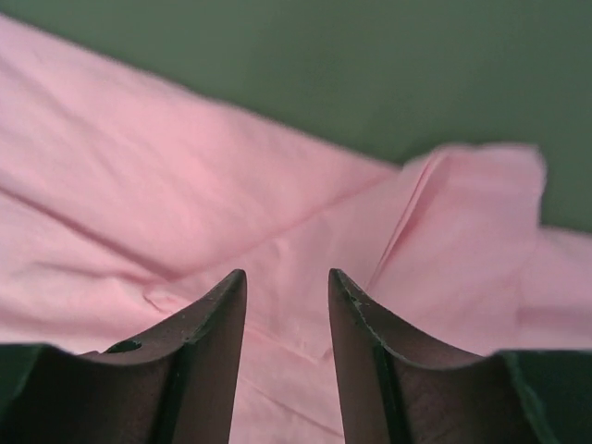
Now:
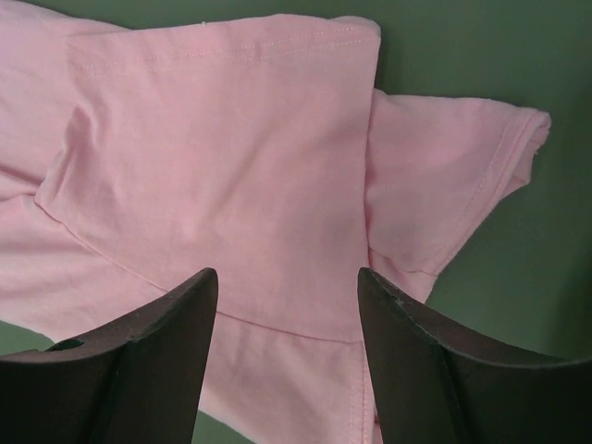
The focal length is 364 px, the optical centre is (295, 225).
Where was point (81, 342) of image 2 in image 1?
on the gripper
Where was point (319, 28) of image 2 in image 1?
[482, 155]
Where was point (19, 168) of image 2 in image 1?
[118, 241]
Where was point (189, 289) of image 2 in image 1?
on the gripper
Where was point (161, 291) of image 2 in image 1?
[266, 398]
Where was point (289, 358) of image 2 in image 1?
out of view
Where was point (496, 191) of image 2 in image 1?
out of view
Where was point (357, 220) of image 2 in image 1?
hidden
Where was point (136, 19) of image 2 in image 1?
[277, 111]
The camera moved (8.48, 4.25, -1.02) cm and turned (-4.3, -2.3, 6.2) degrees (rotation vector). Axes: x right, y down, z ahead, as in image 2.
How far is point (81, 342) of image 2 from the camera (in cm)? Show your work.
In image 1: it moves with the camera, so can't triangulate
Estimated depth ≈ 7.4 cm
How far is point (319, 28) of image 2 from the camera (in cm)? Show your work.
In image 1: (482, 155)
Lens distortion: small
Without the rotation = (482, 155) rotated by (4.3, 2.3, -6.2) degrees = (494, 103)
Parallax in x = 494 - 319 = 175 px
Pixels from centre = 494 - 295 = 199 px
Depth = (focal length * move right - pixels from centre * move ahead) / parallax = (364 * 8.48 - 199 * (-1.02)) / 175 = (3086.72 - (-202.98)) / 175 = 3289.7 / 175 = 18.8 cm
